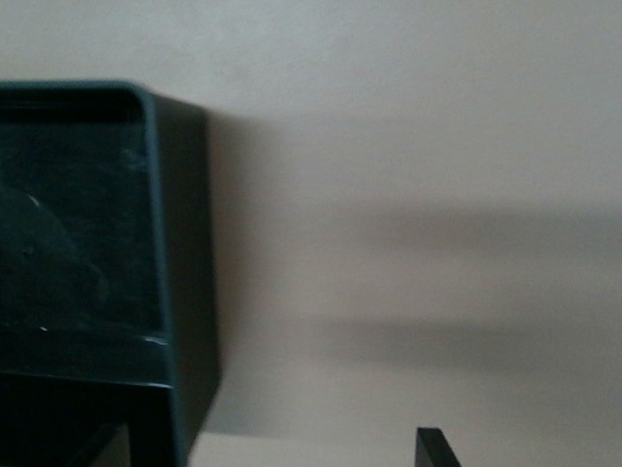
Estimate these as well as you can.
Depth to pixel <167, 321>, please. [m]
0.260
What distance separates pixel <167, 321> from pixel <511, 458>? [m]
0.281
How far away does pixel <240, 179> sit from the point where this was shot? [m]
0.348
how far away is pixel <464, 337> from the camera in this shot
[m]
0.348
how far is it pixel <240, 179> to pixel <110, 126>
[m]
0.100
distance camera pixel <511, 458>
[m]
0.362
For the log: distance between pixel <386, 457> and pixel <464, 337>? [m]
0.118
So how far away from us is pixel <386, 457> in this picture? [m]
0.377
